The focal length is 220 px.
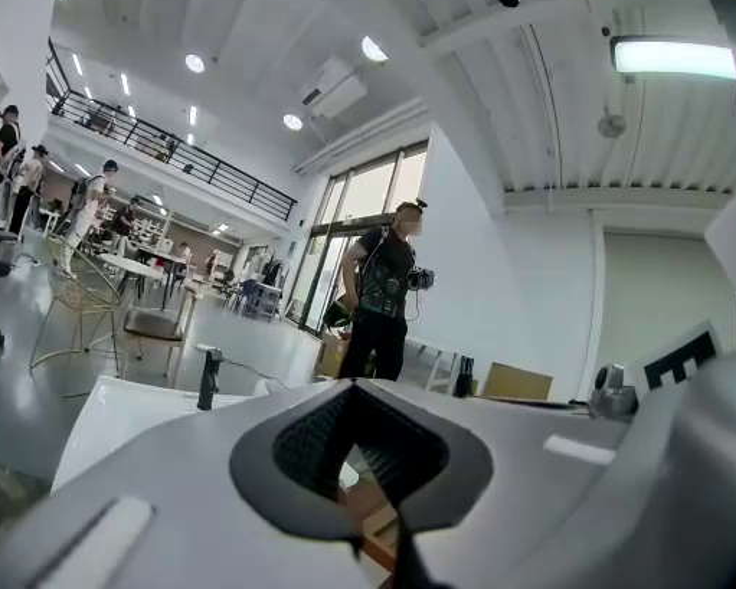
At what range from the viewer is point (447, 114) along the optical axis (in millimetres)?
1209

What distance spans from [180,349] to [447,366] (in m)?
2.251

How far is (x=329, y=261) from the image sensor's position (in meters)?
4.820

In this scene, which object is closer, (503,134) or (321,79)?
(503,134)

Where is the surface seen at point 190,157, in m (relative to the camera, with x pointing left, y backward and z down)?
(4.628, -3.973, -3.528)

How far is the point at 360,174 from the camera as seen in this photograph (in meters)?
4.978

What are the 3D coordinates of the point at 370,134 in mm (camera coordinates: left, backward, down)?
(-119, -4122, -3563)

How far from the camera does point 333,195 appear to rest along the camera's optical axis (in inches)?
217.25

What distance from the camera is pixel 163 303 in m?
2.266

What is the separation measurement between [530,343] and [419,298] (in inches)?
54.06

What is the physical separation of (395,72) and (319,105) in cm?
193.0

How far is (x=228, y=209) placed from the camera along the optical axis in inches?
187.24

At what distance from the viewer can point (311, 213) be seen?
5511 mm

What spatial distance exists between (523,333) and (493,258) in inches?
34.40

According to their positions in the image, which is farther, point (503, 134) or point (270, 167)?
point (270, 167)

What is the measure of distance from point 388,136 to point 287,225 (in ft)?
12.231

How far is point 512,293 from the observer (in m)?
2.094

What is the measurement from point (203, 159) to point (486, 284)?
6.757 m

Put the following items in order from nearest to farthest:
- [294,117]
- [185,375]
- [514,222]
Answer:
[185,375] → [514,222] → [294,117]

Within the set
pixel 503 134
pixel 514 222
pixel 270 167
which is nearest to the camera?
pixel 503 134

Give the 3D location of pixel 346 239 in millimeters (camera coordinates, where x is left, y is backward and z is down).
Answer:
(465, -4594, -1190)

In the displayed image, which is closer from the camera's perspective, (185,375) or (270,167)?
(185,375)

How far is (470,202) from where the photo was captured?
258.8cm
